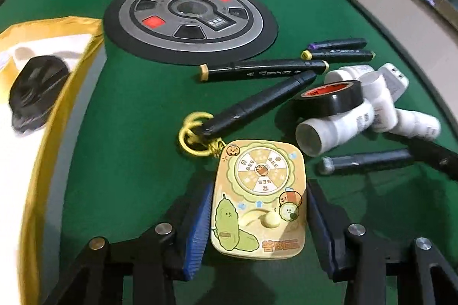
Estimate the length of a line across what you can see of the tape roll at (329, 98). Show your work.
Physical size ≈ 5.7 cm
Edges: (294, 108), (362, 92)
Apparent size = √((362 − 294)² + (108 − 92)²) = 70 px
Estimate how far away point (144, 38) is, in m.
0.21
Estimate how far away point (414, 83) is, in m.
0.35
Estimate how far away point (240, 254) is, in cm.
8.9
